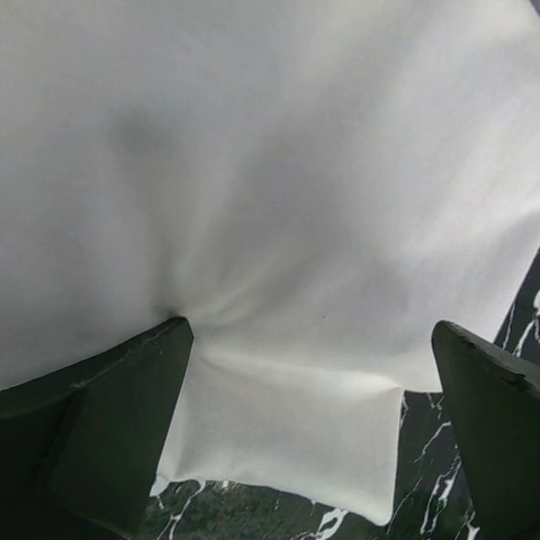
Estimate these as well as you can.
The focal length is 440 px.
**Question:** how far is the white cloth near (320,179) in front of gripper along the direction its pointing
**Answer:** 5.0 cm

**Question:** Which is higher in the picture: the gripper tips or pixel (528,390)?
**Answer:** the gripper tips

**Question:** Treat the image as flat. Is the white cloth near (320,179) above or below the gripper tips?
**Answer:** above

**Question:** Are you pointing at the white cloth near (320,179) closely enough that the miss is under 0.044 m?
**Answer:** yes

